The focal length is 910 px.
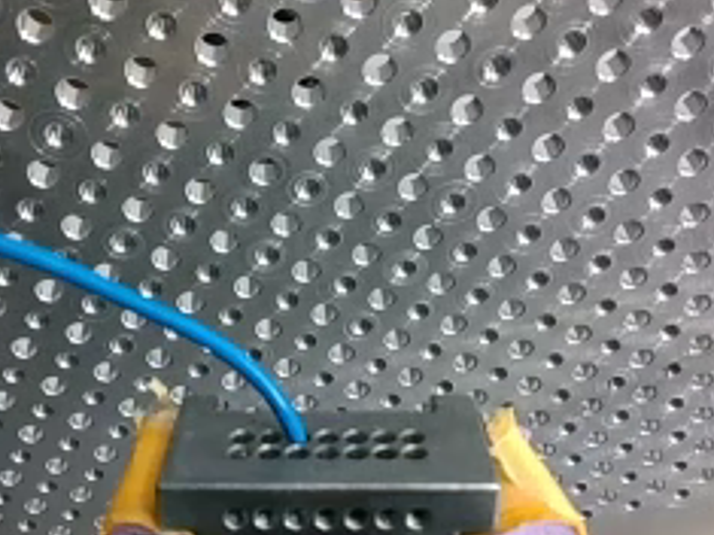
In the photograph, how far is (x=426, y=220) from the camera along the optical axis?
28.5 cm

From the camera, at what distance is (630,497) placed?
1.273 ft

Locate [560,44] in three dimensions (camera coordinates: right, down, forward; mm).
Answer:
(54, -59, 252)

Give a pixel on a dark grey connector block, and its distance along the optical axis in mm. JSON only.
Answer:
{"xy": [326, 484], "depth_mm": 106}

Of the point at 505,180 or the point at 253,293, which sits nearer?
the point at 505,180

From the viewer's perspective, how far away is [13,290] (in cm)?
28.8

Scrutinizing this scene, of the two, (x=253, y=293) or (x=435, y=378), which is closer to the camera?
(x=253, y=293)

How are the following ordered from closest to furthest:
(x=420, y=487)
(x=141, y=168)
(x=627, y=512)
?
(x=420, y=487), (x=141, y=168), (x=627, y=512)

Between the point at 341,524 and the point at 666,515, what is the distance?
1.083 feet

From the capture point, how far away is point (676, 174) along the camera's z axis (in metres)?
0.28

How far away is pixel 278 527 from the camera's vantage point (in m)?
0.11

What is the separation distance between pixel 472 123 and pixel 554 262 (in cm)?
6.2

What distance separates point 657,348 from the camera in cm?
33.0

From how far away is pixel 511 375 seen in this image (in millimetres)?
333

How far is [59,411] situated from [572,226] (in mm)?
190

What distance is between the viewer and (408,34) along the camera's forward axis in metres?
0.25

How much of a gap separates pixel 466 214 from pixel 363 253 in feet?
0.12

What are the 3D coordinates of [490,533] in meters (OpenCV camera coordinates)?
(0.016, 0.032, 0.109)
